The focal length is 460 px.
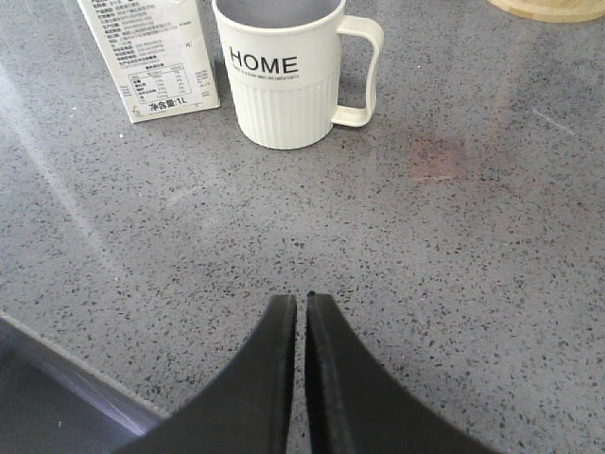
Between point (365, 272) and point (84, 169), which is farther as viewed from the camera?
point (84, 169)

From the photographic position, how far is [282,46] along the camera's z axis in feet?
0.902

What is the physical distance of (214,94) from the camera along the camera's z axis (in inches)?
14.26

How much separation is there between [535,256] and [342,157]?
140 mm

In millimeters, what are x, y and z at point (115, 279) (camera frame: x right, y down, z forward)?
(-109, 38, 278)

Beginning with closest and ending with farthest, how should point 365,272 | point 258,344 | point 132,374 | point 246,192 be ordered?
point 258,344, point 132,374, point 365,272, point 246,192

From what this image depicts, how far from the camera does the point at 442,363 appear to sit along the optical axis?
0.240 metres

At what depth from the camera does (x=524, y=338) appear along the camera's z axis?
0.247 meters

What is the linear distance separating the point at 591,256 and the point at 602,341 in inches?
2.17

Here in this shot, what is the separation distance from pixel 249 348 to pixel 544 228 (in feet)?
0.859

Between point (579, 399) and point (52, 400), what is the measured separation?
0.260 metres

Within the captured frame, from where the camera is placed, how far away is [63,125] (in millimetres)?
363

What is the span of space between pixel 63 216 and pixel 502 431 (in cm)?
28.4

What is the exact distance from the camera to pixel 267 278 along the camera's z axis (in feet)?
0.899

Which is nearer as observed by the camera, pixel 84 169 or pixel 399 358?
pixel 399 358

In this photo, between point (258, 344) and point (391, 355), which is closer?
point (258, 344)

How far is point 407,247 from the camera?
0.285m

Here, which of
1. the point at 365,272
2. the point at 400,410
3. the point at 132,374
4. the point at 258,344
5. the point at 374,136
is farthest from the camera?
the point at 374,136

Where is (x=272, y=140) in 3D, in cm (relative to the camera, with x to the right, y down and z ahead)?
(-1.9, -5.4, 33.5)

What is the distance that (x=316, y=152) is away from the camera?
13.39 inches

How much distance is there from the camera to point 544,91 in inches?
14.83

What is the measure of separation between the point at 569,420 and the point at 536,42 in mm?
332

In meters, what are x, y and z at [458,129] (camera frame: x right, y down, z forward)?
(0.119, -0.065, 0.351)
